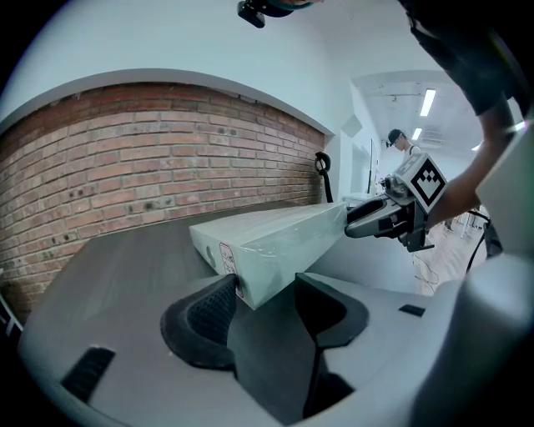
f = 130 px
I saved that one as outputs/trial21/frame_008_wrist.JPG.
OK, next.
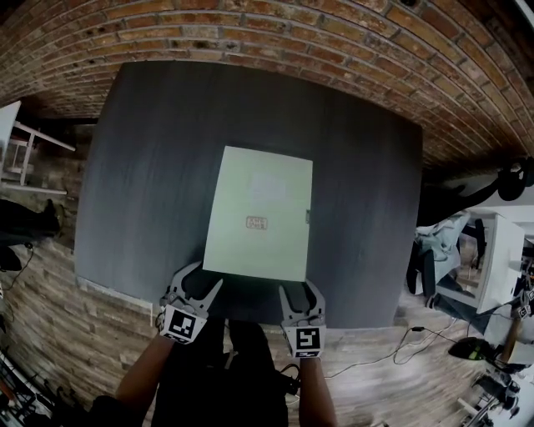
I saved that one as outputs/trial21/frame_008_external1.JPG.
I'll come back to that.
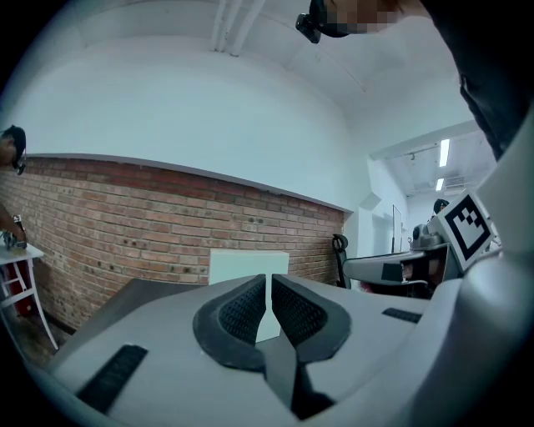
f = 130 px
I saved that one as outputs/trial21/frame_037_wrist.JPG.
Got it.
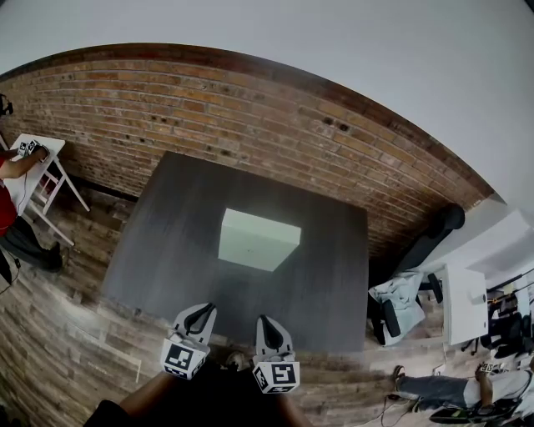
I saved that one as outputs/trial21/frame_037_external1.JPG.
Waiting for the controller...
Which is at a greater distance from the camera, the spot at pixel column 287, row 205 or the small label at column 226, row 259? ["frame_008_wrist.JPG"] The spot at pixel column 287, row 205
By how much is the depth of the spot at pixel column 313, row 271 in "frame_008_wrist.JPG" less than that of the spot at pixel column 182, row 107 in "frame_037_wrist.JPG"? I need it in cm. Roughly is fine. 32 cm
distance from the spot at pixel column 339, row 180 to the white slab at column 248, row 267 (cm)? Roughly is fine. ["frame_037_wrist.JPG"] 124 cm
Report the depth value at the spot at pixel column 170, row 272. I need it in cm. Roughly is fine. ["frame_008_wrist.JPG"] 22 cm
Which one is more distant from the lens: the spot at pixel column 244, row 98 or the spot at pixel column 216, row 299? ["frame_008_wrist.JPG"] The spot at pixel column 244, row 98
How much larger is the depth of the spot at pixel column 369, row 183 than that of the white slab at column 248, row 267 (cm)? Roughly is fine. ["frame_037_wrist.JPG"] 79 cm
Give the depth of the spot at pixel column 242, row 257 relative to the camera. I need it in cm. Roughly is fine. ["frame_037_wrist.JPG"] 33 cm
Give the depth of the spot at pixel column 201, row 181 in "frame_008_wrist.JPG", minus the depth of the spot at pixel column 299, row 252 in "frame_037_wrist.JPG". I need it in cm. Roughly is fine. -45 cm
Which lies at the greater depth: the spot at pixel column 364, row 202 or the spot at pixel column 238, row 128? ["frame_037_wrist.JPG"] The spot at pixel column 364, row 202
